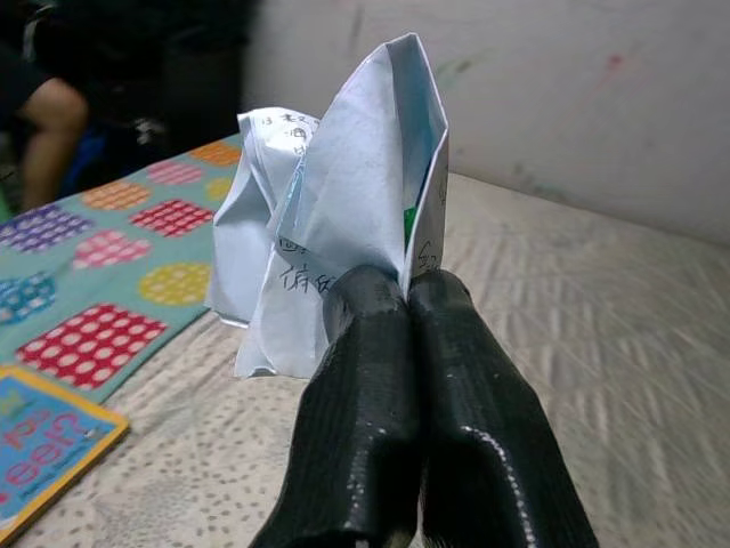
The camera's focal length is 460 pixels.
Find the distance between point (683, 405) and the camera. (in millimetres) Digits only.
693
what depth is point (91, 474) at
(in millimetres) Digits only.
473
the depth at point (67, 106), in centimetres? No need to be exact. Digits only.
117
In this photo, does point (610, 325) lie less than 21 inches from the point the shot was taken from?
no
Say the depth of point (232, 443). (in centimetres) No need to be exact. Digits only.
52
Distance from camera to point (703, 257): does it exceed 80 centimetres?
yes
